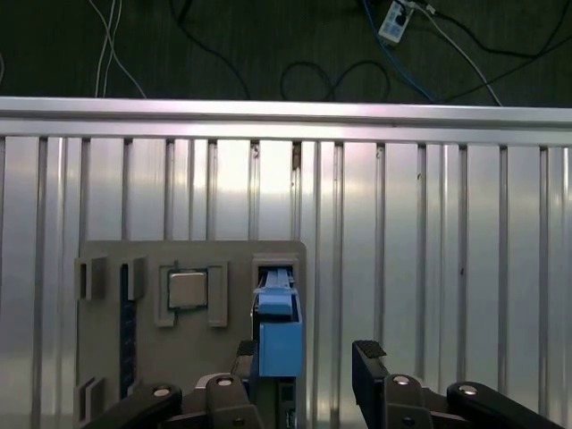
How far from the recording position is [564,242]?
0.342 metres

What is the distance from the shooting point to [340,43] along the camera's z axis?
1188mm

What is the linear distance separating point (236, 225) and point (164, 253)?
0.227ft

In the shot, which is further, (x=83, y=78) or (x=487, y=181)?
(x=83, y=78)

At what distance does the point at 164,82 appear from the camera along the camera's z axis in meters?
1.183

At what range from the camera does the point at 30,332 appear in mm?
328

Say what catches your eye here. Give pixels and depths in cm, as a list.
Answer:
- square processor chip [188,289]: 31.3 cm

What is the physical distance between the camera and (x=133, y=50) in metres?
1.184

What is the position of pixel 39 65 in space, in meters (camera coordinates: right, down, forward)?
(-0.826, -0.517, 1.186)

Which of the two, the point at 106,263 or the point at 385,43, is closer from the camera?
the point at 106,263

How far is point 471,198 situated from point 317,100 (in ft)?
3.055

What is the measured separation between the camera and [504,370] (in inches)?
13.36

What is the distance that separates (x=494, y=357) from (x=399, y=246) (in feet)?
0.462

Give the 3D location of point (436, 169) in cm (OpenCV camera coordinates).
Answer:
(14.7, -4.7, 33.9)

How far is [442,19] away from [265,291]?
1.365 metres

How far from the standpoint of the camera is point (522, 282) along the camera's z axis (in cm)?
33.8

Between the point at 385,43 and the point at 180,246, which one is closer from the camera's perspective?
the point at 180,246

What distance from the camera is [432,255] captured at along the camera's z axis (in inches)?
13.29
